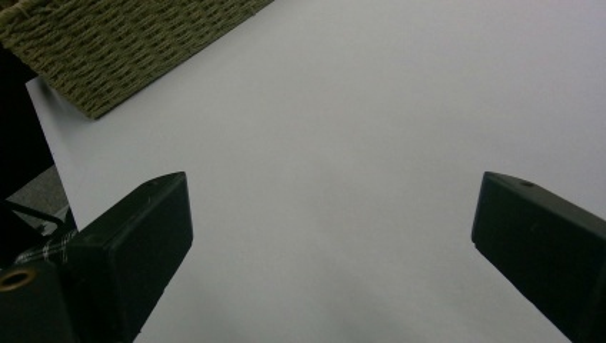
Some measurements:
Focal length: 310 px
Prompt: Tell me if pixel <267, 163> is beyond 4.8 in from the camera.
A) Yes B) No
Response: A) Yes

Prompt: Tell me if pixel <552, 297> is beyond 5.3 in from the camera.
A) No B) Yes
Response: A) No

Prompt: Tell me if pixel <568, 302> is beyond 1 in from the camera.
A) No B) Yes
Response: B) Yes

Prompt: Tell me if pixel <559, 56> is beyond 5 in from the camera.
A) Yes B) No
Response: A) Yes

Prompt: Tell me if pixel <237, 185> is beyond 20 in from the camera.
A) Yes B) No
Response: B) No

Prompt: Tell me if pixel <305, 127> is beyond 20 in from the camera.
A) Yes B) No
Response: B) No

